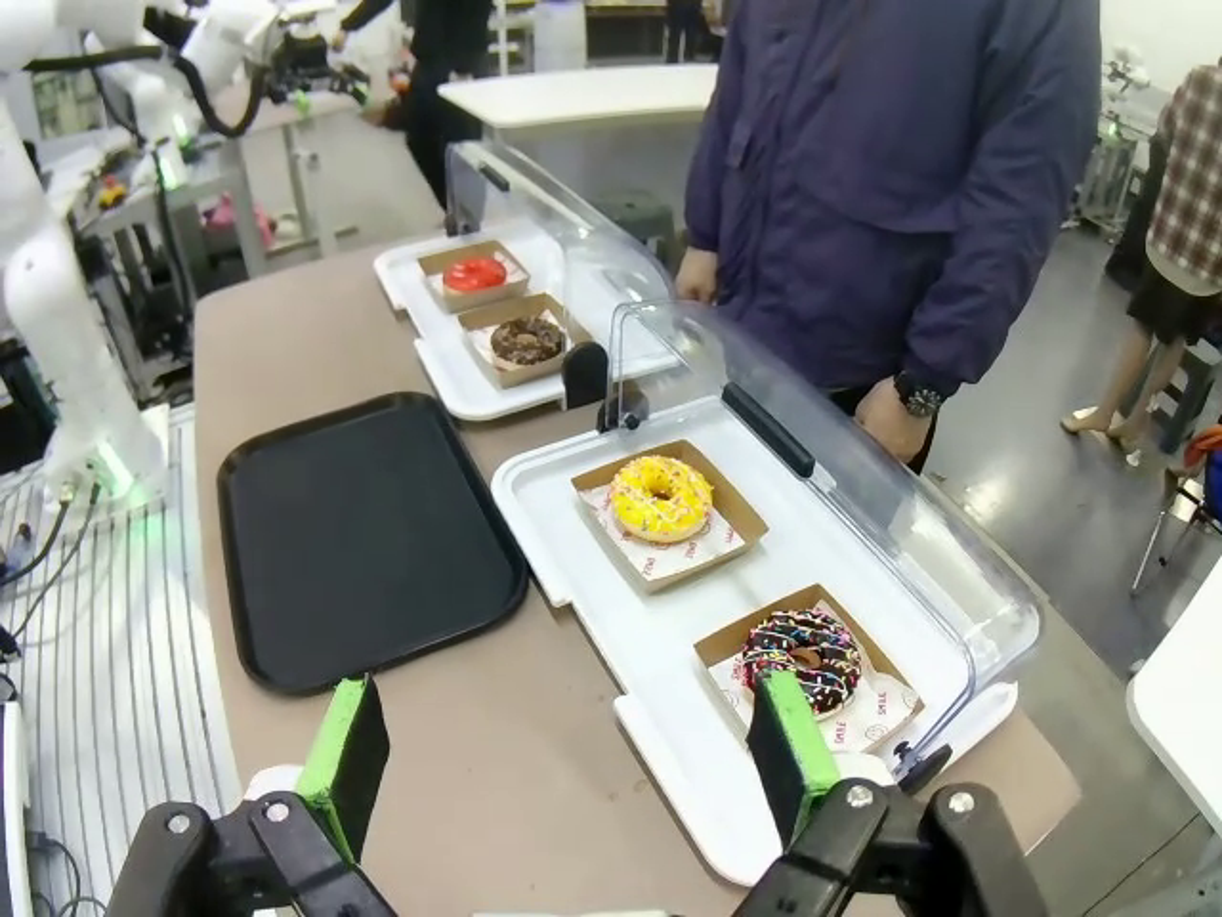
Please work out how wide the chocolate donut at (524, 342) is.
Around 8.8 cm

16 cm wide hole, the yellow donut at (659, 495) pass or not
Yes

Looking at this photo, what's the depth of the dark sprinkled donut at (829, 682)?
Around 48.2 cm

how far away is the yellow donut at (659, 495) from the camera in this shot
Around 63.9 cm

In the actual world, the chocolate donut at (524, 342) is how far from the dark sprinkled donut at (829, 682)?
Around 52.6 cm

